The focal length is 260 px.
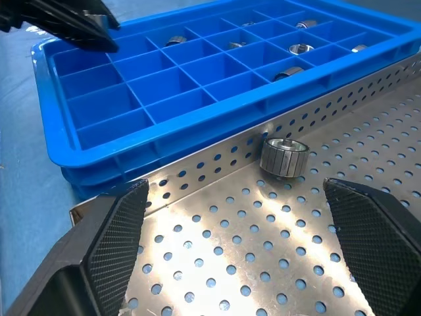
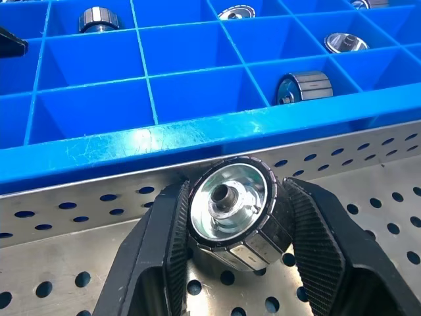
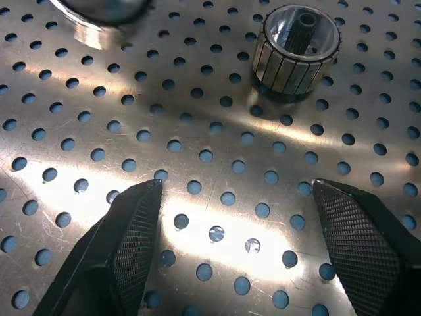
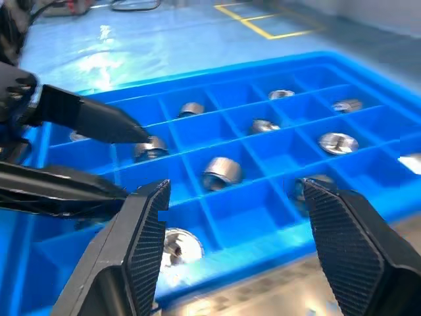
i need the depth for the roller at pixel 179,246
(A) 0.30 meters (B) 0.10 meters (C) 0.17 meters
C
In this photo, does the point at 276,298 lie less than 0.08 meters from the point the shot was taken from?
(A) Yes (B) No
B
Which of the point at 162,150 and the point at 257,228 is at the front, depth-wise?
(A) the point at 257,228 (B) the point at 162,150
A
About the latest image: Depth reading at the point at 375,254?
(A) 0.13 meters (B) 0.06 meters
B
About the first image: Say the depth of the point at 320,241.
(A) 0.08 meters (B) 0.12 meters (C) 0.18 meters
C
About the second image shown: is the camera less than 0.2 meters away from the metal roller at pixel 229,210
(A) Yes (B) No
A
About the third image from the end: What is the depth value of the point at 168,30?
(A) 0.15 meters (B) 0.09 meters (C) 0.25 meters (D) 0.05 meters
A
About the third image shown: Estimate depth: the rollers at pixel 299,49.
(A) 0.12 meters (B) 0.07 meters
A
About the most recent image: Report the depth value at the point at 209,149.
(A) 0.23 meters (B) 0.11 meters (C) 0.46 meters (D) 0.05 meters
A
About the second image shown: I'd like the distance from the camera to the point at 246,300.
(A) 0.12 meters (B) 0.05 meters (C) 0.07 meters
A
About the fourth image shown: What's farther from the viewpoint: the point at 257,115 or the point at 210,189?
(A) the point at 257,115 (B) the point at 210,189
A
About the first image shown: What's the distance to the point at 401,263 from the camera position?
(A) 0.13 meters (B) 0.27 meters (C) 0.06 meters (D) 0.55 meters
C
